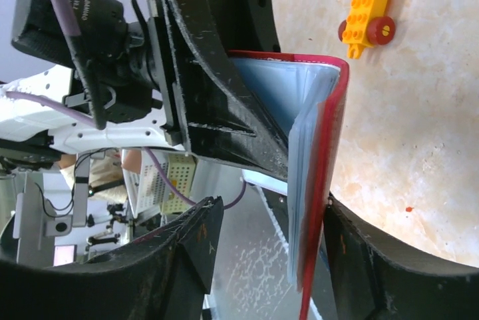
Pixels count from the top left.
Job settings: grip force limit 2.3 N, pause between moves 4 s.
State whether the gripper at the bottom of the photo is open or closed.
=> Closed on an object
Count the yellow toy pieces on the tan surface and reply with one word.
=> One
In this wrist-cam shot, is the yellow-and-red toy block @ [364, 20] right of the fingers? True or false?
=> True
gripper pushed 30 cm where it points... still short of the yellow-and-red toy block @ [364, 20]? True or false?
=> False
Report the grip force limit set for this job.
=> 2.3 N
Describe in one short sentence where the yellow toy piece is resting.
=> The yellow toy piece is on the light tan surface.
